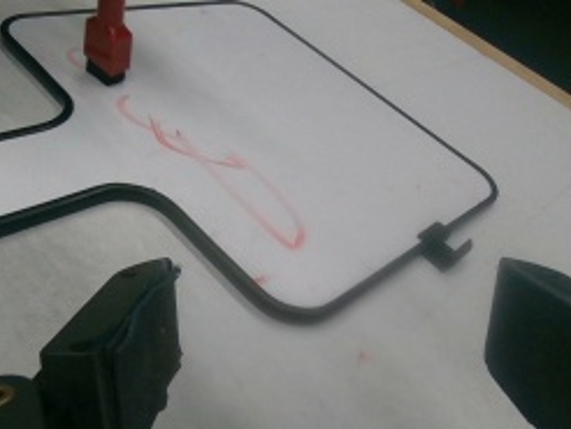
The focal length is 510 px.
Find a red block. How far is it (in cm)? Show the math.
Position in the image: (110, 45)
Endpoints: (84, 42), (131, 42)
Apparent size = 131 - 84 = 47 px
Actual size ≈ 1.9 cm
Distance from the camera = focal length * actual size / apparent size = 510 * 1.9 / 47 = 20.6 cm
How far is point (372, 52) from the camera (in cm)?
33.4
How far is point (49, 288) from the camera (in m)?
0.146
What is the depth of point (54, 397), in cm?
6.6
